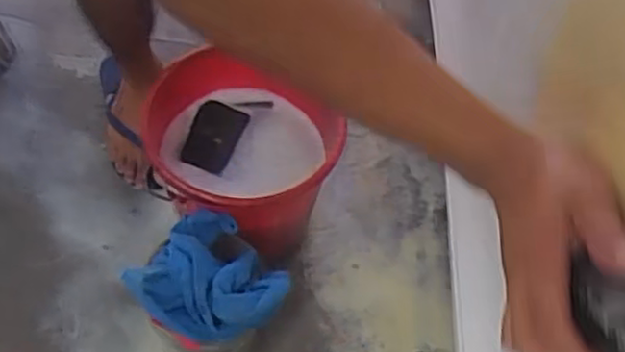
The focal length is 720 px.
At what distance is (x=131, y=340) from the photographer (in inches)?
40.79

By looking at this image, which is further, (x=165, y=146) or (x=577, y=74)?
(x=165, y=146)

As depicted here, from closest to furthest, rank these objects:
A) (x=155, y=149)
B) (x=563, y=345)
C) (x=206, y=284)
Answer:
(x=563, y=345)
(x=206, y=284)
(x=155, y=149)

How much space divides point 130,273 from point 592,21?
0.576 meters

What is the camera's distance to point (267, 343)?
1.075m

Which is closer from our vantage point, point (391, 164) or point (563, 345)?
point (563, 345)

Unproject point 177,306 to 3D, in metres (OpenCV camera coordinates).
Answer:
(-0.161, 0.155, 0.849)

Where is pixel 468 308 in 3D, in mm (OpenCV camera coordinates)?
(156, 133, 733)

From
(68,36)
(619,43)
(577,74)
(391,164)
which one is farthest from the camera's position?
(68,36)

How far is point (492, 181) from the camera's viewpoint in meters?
0.468

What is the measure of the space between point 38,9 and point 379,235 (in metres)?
0.784

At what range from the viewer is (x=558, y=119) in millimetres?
524

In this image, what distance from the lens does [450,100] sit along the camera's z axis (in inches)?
18.63

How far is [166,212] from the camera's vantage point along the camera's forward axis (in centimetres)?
112.3

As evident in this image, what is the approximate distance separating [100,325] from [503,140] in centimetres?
76.4

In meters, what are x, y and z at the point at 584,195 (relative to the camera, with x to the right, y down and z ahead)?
(0.154, 0.011, 0.421)

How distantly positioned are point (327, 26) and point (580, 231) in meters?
0.202

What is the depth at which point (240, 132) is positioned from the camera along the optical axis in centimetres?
105.7

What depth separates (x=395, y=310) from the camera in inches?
43.53

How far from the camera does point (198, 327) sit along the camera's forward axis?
846mm

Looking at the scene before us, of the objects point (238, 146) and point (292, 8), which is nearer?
point (292, 8)

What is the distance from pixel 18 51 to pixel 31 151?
0.219 metres

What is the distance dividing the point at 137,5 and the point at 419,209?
0.553 metres
